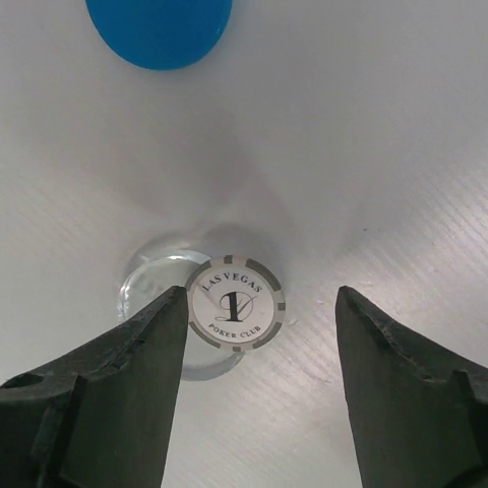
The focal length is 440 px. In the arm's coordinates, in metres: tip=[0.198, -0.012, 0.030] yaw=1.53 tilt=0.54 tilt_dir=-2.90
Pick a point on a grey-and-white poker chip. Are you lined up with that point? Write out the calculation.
Grey-and-white poker chip: pixel (236, 302)
Spot straight below the gripper: (268, 273)
Offset right in the image ≈ -0.012 m
Offset up in the image ≈ -0.013 m
Image right, in the arm's axes = (cos(yaw), sin(yaw)) = (cos(1.53), sin(1.53)) = (0.041, 0.999)
Image up, in the arm's axes = (-sin(yaw), cos(yaw)) = (-0.999, 0.041)
Move = offset right × image right + offset up × image up = -0.012 × (0.041, 0.999) + (-0.013) × (-0.999, 0.041) = (0.012, -0.013) m
Goal = tip + move = (0.198, -0.012) + (0.012, -0.013) = (0.210, -0.025) m
Distance to move = √(0.012² + (-0.013)²) = 0.018 m
Lined up (within 0.02 m)? 0.018 < 0.02, so yes
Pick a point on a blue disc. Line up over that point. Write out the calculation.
Blue disc: pixel (162, 33)
Spot straight below the gripper: (268, 273)
Offset right in the image ≈ -0.038 m
Offset up in the image ≈ 0.083 m
Image right, in the arm's axes = (cos(yaw), sin(yaw)) = (cos(1.53), sin(1.53)) = (0.041, 0.999)
Image up, in the arm's axes = (-sin(yaw), cos(yaw)) = (-0.999, 0.041)
Move = offset right × image right + offset up × image up = -0.038 × (0.041, 0.999) + 0.083 × (-0.999, 0.041) = (-0.084, -0.035) m
Goal = tip + move = (0.198, -0.012) + (-0.084, -0.035) = (0.114, -0.047) m
Distance to move = √((-0.084)² + (-0.035)²) = 0.091 m
Lined up already (within 0.02 m)? 0.091 ≥ 0.02, so no
